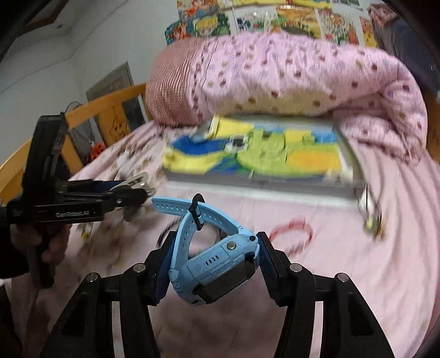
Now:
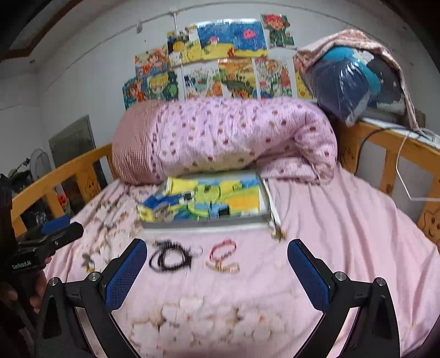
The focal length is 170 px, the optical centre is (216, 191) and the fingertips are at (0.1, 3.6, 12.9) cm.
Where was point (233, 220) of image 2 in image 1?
[307, 186]
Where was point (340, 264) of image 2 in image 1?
out of view
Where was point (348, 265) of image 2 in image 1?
out of view
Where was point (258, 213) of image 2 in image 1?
[342, 182]
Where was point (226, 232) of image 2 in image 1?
[294, 204]
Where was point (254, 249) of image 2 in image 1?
[340, 245]
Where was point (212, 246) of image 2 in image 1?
[273, 229]
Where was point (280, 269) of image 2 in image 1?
[376, 291]
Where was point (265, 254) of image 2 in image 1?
[357, 259]
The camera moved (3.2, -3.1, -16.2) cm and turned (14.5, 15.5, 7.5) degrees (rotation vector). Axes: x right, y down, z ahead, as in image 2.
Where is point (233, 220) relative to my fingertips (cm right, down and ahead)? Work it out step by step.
In image 1: (307, 186)
Lens distortion: too large to triangulate
Depth: about 39.0 cm
Right of the camera = (x - centre x) * depth / focal length = (233 - 216) * 39.0 / 170 = 3.9 cm
Down from the camera = (y - centre y) * depth / focal length = (220 - 191) * 39.0 / 170 = 6.7 cm
From the fingertips = (right, down, depth) - fingertips = (3.9, 6.7, 39.0) - (0.1, 3.6, 12.9) = (3.8, 3.1, 26.1) cm
Between the fingers? no
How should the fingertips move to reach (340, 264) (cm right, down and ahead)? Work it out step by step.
In image 1: out of view, so can't triangulate
Depth: about 22.0 cm
Right of the camera: about 22.0 cm
Down from the camera: about 12.9 cm
From the fingertips = (right, down, depth) - fingertips = (22.0, 12.9, 22.0) - (0.1, 3.6, 12.9) = (21.9, 9.3, 9.1) cm
Between the fingers? no
